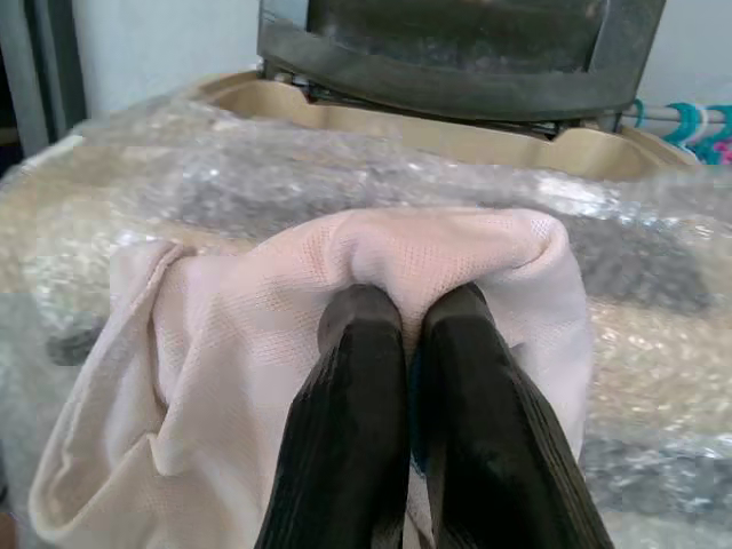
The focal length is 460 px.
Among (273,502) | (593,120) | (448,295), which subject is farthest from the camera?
(593,120)

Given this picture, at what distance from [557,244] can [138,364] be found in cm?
10.3

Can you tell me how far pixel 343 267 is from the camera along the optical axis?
0.088 m

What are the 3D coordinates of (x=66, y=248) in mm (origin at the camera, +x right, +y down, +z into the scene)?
(-147, -9, 227)

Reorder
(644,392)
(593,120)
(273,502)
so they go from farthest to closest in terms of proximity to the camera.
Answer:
(593,120), (644,392), (273,502)

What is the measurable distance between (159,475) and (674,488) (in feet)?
0.711

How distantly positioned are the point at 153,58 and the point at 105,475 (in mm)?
846

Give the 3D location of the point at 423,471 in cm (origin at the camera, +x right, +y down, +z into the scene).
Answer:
(0.9, 3.2, 7.4)

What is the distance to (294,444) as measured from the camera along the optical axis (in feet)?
0.199

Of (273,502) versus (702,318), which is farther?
(702,318)

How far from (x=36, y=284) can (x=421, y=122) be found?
43.4cm

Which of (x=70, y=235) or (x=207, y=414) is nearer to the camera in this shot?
(x=207, y=414)

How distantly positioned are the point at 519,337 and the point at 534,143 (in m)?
0.485

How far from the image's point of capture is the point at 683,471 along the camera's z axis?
20.3 cm

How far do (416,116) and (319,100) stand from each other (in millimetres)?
122

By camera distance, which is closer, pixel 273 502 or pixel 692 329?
pixel 273 502

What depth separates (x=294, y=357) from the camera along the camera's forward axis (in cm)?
10.3

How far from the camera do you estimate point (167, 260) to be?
122 mm

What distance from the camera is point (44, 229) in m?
0.230

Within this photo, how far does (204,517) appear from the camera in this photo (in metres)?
0.119

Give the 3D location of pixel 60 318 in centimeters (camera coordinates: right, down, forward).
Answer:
(-15.1, 2.5, 22.7)

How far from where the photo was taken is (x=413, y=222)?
3.59 inches

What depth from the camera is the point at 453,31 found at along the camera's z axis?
520 mm
